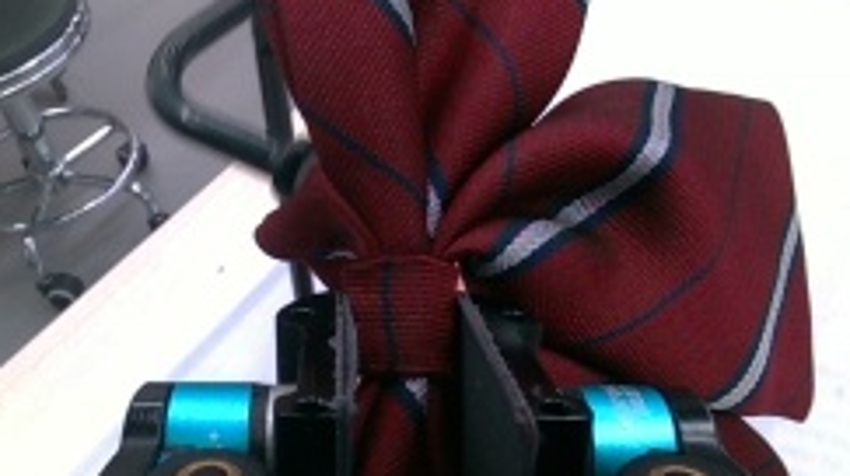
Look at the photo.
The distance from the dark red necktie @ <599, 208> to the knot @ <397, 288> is three centimetres.
